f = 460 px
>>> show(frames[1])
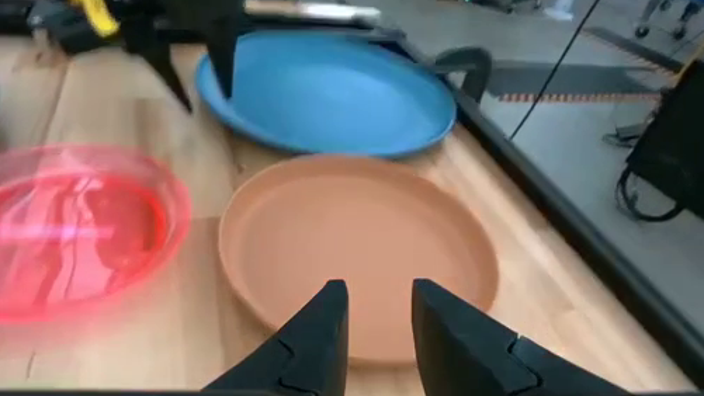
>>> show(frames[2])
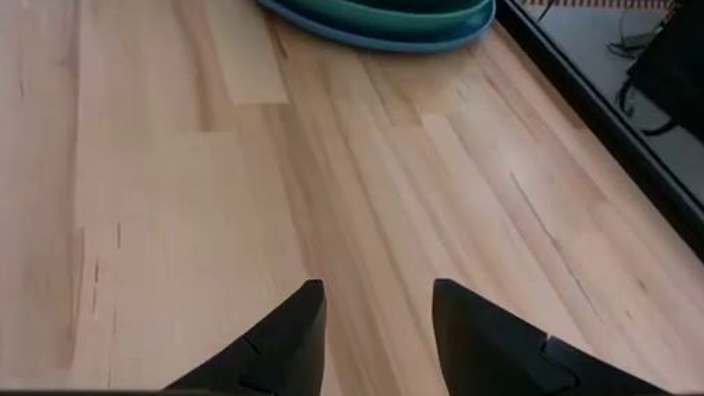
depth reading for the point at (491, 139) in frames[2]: 13.9 inches
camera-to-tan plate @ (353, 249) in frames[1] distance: 12.6 inches
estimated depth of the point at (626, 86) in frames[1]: 123.4 inches
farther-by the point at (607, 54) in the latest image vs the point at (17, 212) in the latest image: 83.6 inches
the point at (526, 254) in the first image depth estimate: 13.8 inches
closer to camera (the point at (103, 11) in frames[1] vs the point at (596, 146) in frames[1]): the point at (103, 11) in frames[1]
